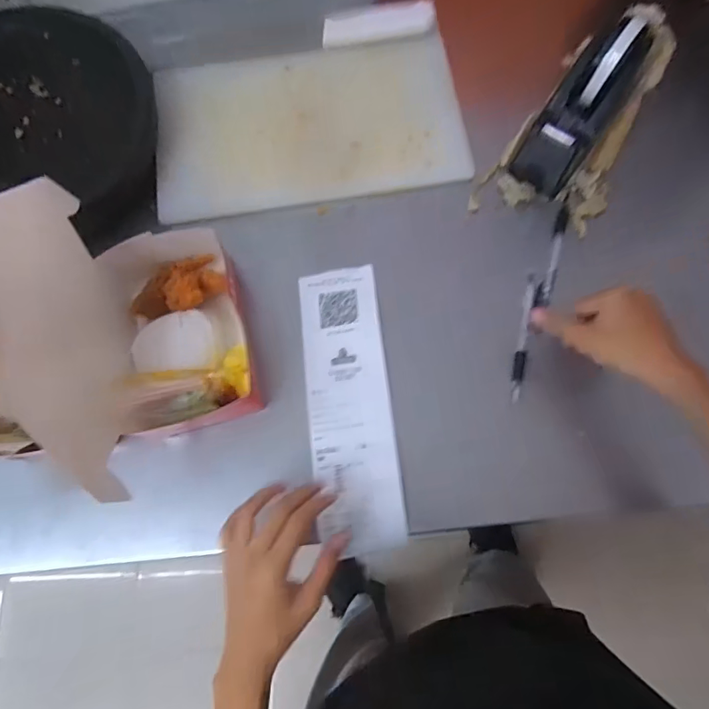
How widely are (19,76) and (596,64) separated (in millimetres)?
613

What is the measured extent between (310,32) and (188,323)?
0.385 meters

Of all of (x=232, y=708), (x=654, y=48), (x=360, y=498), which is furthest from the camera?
(x=654, y=48)

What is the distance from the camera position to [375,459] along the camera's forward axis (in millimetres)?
447

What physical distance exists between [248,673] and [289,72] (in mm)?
597

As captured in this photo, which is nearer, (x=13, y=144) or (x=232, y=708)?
(x=232, y=708)

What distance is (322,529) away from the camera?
1.430ft

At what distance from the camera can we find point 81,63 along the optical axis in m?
0.548

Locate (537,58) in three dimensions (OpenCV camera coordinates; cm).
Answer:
(21.3, -34.5, 56.3)

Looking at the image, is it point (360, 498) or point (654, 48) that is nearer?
point (360, 498)

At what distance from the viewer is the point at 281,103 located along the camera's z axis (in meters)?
0.556

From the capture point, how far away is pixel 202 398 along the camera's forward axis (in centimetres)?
41.0

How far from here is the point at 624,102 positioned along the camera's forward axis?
49.8 centimetres

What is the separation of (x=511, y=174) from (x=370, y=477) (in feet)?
1.173

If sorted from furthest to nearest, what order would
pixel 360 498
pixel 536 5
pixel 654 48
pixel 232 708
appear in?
pixel 536 5 → pixel 654 48 → pixel 360 498 → pixel 232 708

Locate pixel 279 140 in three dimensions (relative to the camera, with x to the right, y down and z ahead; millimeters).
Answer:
(-86, -244, 551)

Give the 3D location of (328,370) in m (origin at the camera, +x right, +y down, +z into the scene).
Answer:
(-0.026, 0.016, 0.481)

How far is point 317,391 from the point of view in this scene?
0.476 m

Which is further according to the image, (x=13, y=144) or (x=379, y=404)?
(x=13, y=144)

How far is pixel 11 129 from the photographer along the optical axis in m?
0.529

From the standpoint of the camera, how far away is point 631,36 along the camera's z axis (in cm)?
44.7

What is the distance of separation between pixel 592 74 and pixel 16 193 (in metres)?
0.525

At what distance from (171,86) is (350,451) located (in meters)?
0.459
